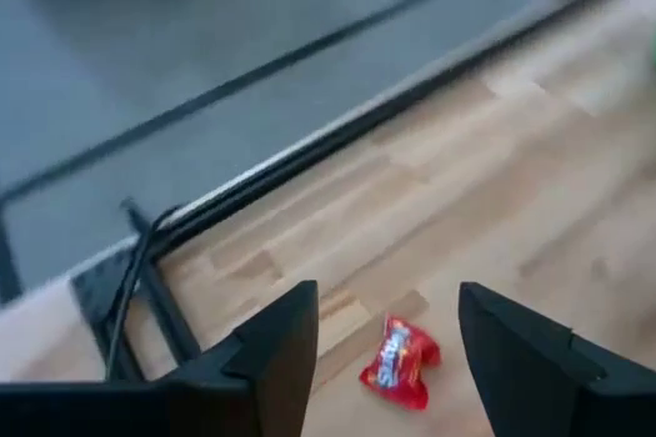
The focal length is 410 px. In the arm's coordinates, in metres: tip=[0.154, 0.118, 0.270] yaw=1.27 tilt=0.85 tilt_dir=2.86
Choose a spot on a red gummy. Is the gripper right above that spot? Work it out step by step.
Red gummy: at (390, 376)
Where the gripper would land: (375, 402)
Offset right in the image ~ 0.013 m
Offset up in the image ~ 0.020 m
Image right, in the arm's axes = (cos(yaw), sin(yaw)) = (cos(1.27), sin(1.27)) = (0.296, 0.955)
Image up, in the arm's axes = (-sin(yaw), cos(yaw)) = (-0.955, 0.296)
Move = offset right * image right + offset up * image up = 0.013 * (0.296, 0.955) + 0.020 * (-0.955, 0.296) = (-0.015, 0.018) m
Target = tip + move = (0.154, 0.118) + (-0.015, 0.018) = (0.139, 0.136) m
Length of the move = sqrt((-0.015)**2 + 0.018**2) = 0.023 m
Lined up (within 0.02 m)? 0.023 >= 0.02, so no
